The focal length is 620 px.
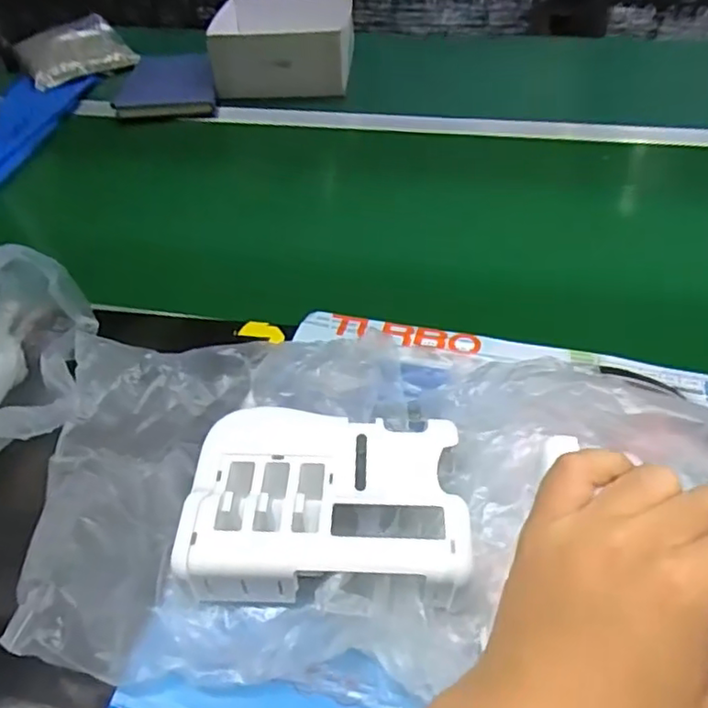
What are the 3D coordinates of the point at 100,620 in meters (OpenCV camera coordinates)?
(-0.151, 0.159, 0.371)

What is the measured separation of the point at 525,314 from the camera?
1.993 m

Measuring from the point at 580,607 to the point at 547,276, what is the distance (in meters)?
1.835

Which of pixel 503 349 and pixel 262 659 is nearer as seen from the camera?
pixel 262 659

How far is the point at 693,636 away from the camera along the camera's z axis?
19.7 centimetres

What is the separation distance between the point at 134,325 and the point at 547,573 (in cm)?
50.0

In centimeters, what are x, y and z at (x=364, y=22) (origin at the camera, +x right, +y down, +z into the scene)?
(3.5, -110.2, 207.1)

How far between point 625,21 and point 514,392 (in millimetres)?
1992

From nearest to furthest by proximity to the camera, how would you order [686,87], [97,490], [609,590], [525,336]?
[609,590] < [97,490] < [686,87] < [525,336]

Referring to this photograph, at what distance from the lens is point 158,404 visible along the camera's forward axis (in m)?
0.481

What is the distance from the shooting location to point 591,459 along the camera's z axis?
24.9 centimetres

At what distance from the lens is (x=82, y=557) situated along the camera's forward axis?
1.241 ft

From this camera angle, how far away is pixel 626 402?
16.86 inches

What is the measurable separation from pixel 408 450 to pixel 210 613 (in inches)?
6.57

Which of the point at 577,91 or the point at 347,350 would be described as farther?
the point at 577,91

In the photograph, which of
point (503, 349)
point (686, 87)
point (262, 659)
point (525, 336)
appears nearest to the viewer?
point (262, 659)

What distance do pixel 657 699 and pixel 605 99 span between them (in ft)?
4.787

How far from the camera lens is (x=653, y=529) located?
0.220 metres

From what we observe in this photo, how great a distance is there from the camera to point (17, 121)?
0.931 metres

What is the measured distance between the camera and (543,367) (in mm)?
465

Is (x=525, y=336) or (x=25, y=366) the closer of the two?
(x=25, y=366)

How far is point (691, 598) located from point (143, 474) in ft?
1.270

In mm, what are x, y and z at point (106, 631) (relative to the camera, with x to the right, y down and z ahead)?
(-147, 166, 372)
